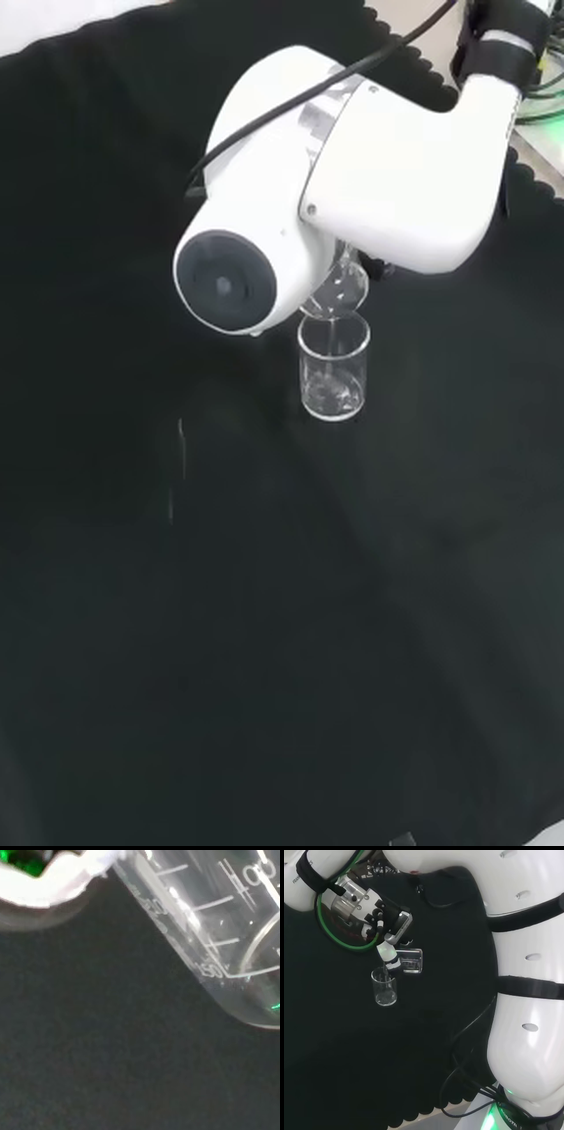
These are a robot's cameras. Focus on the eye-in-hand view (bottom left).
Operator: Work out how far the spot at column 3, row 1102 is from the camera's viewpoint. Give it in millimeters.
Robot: 261mm
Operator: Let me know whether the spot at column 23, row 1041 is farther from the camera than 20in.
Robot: No
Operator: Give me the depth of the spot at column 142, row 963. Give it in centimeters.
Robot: 27.3cm
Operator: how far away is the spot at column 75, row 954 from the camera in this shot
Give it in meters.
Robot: 0.261m
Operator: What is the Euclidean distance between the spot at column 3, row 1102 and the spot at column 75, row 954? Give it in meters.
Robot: 0.068m
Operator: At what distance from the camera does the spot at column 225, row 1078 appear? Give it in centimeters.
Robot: 29.9cm
